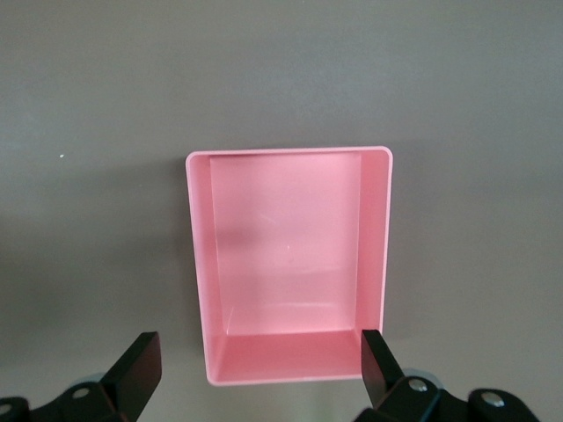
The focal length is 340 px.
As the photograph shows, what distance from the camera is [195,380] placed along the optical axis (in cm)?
58.0

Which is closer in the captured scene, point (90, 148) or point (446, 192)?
point (90, 148)

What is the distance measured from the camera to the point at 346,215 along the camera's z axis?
51.5cm

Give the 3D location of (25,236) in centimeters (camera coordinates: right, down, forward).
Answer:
(-38.5, 3.5, 50.2)

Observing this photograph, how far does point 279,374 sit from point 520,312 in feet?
1.387

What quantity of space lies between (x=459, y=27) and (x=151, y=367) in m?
0.529

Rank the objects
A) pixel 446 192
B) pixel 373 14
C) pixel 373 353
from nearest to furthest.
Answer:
1. pixel 373 353
2. pixel 373 14
3. pixel 446 192

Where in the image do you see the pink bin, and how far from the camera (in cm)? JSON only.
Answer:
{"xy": [289, 264], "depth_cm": 53.3}

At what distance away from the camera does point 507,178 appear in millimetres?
510

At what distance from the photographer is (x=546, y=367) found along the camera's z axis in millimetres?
605

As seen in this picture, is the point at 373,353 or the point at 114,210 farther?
the point at 114,210

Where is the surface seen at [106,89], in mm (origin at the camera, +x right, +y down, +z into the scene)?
(-239, -166, 454)

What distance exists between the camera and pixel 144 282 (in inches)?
20.85

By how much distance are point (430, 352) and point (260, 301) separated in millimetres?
311

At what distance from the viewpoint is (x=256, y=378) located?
47.7 cm

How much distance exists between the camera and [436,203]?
516 mm

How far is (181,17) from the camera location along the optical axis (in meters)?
0.435

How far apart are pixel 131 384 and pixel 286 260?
1.362 ft
